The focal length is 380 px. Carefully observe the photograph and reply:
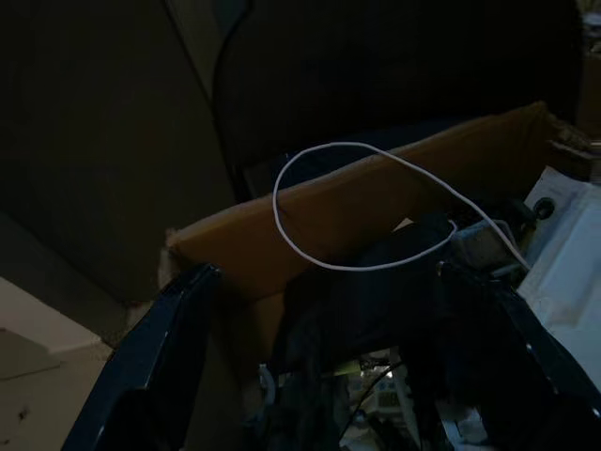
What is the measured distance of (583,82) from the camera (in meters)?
0.432

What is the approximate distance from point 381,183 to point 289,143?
0.419 feet

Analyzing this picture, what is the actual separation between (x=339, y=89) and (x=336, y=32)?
0.061 meters

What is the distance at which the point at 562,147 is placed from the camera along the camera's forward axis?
418 millimetres

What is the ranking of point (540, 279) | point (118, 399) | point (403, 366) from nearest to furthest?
point (118, 399) → point (540, 279) → point (403, 366)

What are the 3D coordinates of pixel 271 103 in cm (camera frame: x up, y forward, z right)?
(14.4, 46.3, -3.9)

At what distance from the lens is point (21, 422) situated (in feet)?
3.323

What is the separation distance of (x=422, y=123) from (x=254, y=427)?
0.400m

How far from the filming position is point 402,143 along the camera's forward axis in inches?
18.27

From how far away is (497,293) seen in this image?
0.084 meters

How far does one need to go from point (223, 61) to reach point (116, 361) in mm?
438

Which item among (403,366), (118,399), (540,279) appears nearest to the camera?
(118,399)

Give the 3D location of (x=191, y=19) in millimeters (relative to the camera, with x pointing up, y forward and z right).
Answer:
(291, 547, -161)

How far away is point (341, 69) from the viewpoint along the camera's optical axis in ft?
1.457

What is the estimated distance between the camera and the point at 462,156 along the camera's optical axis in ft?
1.451

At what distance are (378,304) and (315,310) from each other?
9.6 centimetres

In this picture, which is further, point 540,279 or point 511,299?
point 540,279

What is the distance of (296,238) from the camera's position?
46.0 centimetres

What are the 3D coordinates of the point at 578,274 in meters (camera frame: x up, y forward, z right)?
(-0.042, 0.315, 0.226)

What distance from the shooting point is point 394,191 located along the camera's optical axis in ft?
1.475

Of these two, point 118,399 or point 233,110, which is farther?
point 233,110

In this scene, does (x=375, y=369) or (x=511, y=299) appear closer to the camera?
(x=511, y=299)

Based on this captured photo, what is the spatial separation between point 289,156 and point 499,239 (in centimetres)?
25.7
